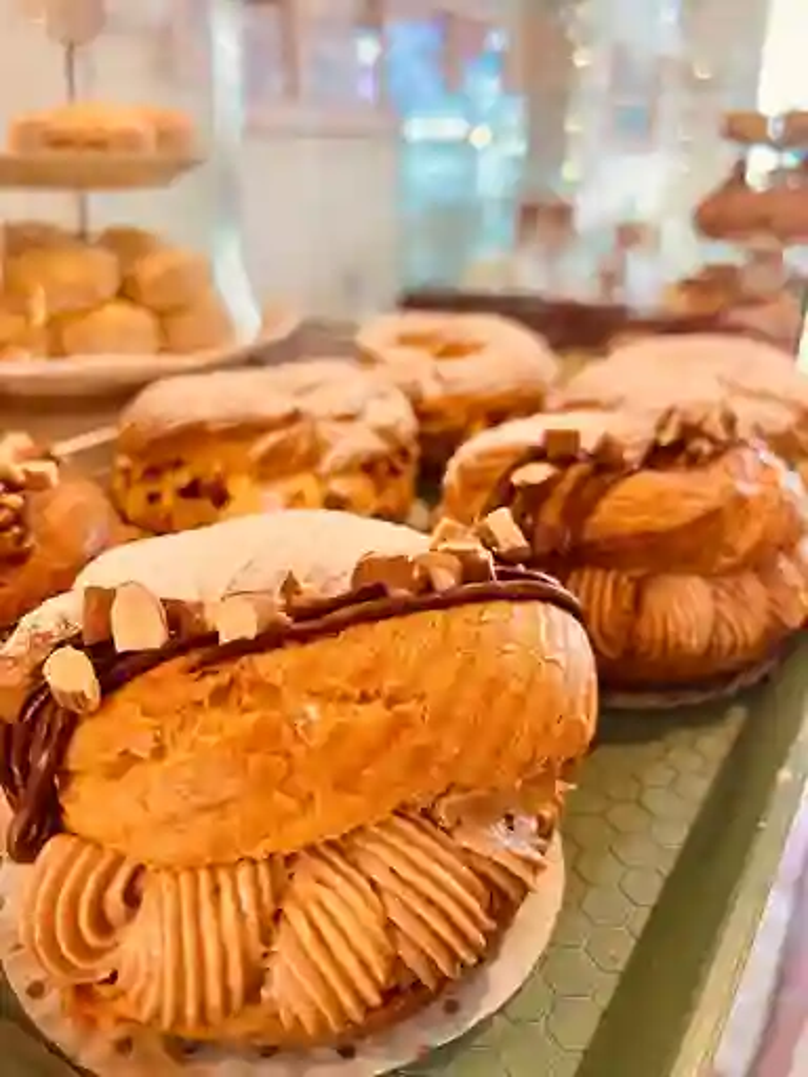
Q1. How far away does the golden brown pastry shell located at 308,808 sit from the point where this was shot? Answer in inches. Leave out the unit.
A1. 14.2

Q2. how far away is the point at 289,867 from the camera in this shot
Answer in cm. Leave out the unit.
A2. 36.1

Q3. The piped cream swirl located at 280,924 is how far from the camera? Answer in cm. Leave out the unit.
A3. 35.7

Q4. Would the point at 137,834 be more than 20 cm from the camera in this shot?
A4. Yep

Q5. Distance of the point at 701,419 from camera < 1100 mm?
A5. Yep

